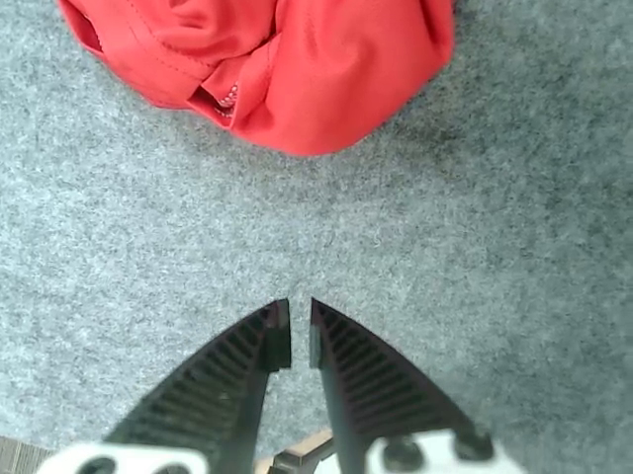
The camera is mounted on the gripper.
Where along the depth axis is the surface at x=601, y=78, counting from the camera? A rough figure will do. 8 in
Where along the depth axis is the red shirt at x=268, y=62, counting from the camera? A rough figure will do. 6 in
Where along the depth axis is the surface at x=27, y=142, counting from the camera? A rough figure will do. 8 in
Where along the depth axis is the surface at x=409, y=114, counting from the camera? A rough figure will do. 8 in
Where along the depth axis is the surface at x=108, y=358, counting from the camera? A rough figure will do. 9 in
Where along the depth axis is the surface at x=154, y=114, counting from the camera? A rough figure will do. 8 in
